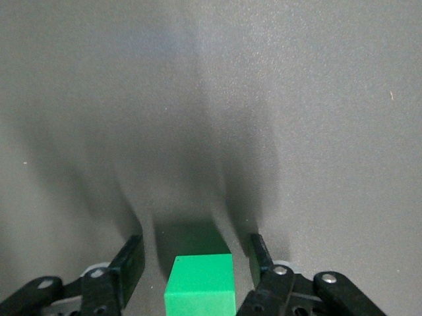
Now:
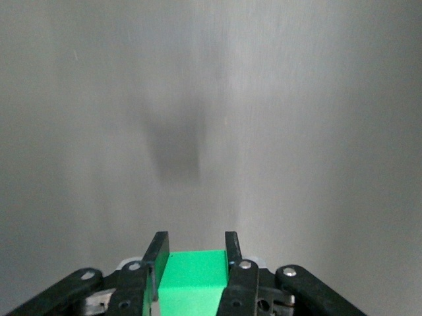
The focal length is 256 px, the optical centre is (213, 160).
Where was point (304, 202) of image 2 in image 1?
out of view
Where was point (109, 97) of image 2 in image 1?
out of view
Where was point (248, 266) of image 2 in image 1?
on the gripper
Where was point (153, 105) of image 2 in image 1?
out of view
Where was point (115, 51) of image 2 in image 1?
out of view
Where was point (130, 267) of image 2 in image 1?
on the gripper
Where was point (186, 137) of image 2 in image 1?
out of view
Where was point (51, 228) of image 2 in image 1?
out of view
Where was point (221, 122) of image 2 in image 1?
out of view
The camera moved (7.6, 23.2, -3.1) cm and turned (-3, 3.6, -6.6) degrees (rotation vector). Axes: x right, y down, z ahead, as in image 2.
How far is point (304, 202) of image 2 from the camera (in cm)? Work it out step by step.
In image 1: out of view, so can't triangulate
Depth ≈ 24.5 cm
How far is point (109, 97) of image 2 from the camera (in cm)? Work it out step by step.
In image 1: out of view, so can't triangulate
Depth ≈ 21.8 cm
